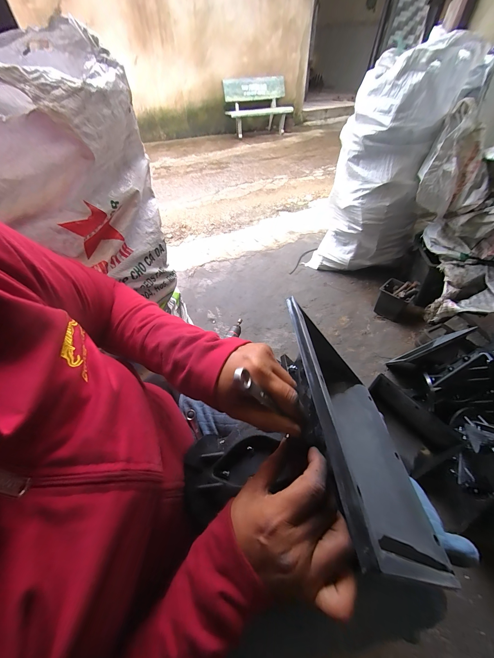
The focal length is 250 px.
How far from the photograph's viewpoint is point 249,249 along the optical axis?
1.646 meters

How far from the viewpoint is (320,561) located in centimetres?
18.6

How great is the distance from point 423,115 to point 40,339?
1331mm

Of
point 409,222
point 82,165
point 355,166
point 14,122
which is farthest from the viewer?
point 409,222

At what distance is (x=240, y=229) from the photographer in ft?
6.534

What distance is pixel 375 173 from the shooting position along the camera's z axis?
1050 mm

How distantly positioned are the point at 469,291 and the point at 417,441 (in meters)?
0.706

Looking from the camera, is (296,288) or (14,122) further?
(296,288)

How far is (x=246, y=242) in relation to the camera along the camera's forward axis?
171.1 centimetres

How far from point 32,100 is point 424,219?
171.8 cm

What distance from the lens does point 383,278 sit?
154.7cm

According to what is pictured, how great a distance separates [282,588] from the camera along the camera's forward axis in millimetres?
193

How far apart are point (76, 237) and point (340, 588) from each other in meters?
0.548

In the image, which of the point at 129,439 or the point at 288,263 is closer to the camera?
the point at 129,439

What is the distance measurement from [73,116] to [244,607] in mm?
541

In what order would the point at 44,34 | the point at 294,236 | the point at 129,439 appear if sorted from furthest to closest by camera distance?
the point at 294,236 > the point at 44,34 > the point at 129,439

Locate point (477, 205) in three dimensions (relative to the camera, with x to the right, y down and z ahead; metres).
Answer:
(0.831, -0.447, 0.895)

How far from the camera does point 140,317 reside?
0.331 m

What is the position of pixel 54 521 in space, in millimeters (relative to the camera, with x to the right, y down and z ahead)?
(-123, 123, 168)

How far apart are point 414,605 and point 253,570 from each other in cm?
20.2

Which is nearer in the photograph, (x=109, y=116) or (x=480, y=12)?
(x=109, y=116)

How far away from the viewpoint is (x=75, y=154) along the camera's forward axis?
34.1 centimetres

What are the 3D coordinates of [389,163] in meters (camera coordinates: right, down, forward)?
(0.582, -0.678, 1.015)
